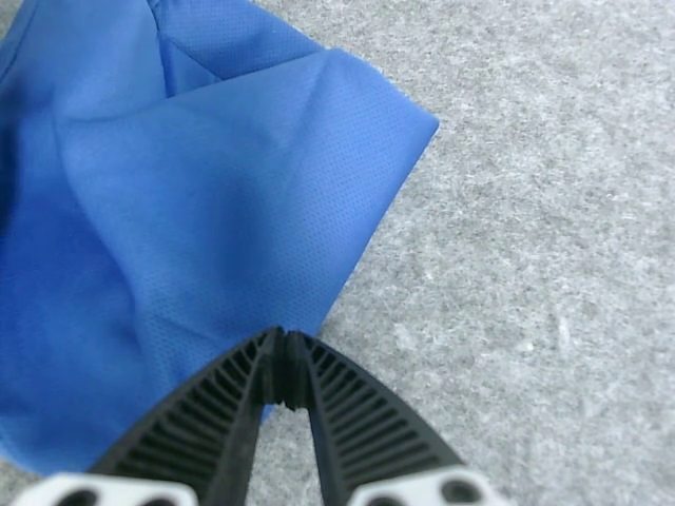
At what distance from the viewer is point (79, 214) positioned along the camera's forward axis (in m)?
0.165

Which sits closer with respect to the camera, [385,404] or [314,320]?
[385,404]

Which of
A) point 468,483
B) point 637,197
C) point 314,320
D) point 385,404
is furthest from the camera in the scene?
point 637,197

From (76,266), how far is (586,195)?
0.187 metres

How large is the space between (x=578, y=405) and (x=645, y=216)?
7.7 cm

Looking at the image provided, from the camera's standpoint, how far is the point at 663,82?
0.199 m

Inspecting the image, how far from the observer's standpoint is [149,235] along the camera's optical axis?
150 millimetres

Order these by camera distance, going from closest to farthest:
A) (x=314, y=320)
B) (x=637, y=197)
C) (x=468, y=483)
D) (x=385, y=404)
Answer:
1. (x=468, y=483)
2. (x=385, y=404)
3. (x=314, y=320)
4. (x=637, y=197)

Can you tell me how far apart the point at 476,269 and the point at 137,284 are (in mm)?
117

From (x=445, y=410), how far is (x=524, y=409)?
0.026m

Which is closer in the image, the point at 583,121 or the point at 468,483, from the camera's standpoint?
the point at 468,483

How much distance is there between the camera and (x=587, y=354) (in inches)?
6.45

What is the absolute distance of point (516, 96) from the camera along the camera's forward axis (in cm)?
20.3

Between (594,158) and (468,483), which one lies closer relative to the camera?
(468,483)

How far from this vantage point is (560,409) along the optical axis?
158 millimetres

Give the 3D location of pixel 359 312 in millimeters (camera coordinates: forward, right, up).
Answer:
(174, 11, -23)

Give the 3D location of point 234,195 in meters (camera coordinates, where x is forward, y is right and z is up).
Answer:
(0.153, -0.031, 0.017)

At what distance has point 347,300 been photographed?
0.176 meters

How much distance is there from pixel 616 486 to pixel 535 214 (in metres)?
0.095

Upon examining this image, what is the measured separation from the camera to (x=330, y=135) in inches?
6.11

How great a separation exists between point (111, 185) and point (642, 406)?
0.189m

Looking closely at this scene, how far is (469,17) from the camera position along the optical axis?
0.717 feet

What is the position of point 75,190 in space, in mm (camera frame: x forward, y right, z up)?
(159, -84, 19)
